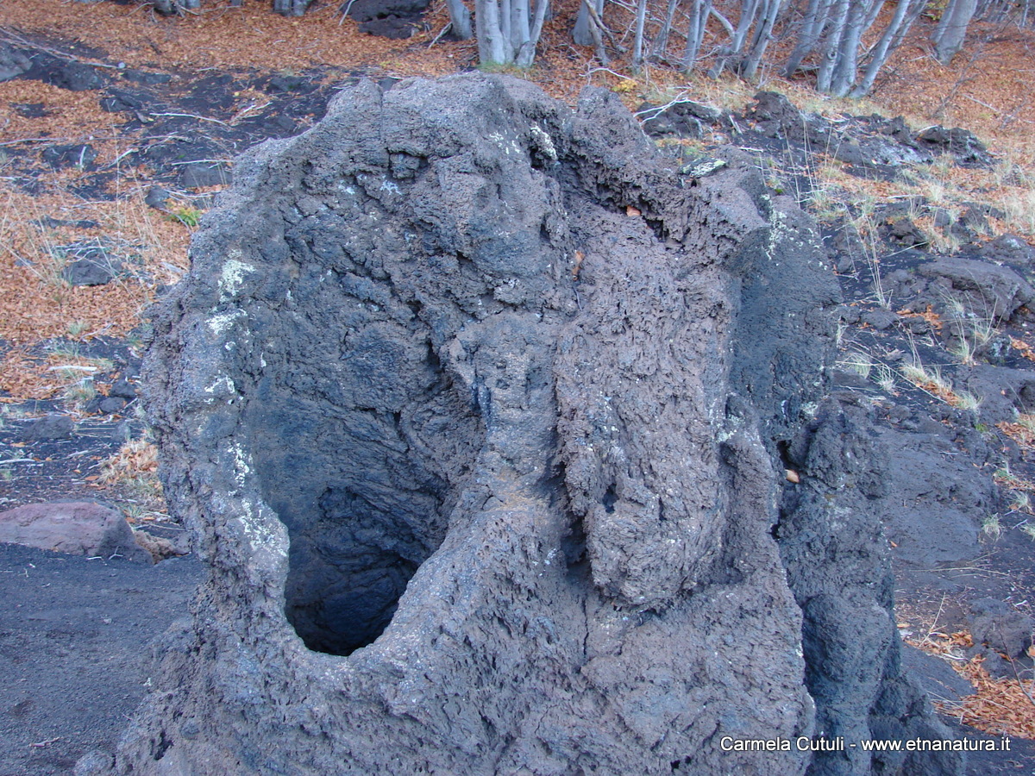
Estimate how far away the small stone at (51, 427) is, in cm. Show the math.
Endpoints: (25, 428), (74, 425)
True size: about 30.5 cm
Size in pixels = sqrt((74 - 25)^2 + (428 - 425)^2) = 49 px
Focal length: about 860 px
Depth = focal length * true size / size in pixels = 860 * 30.5 / 49 = 535.3 cm
